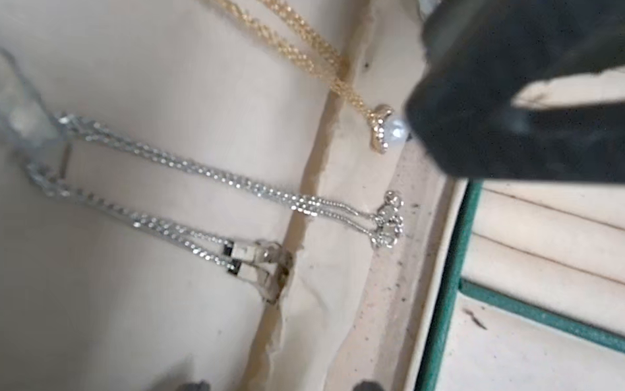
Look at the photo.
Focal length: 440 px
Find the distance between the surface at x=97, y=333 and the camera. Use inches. approximately 3.1in
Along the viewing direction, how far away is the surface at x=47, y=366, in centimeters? approximately 7.2cm
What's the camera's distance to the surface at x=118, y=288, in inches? approximately 3.2in
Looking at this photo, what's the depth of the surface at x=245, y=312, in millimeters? approximately 116mm
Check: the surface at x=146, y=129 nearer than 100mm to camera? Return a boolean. true
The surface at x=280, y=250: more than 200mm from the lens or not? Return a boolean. false
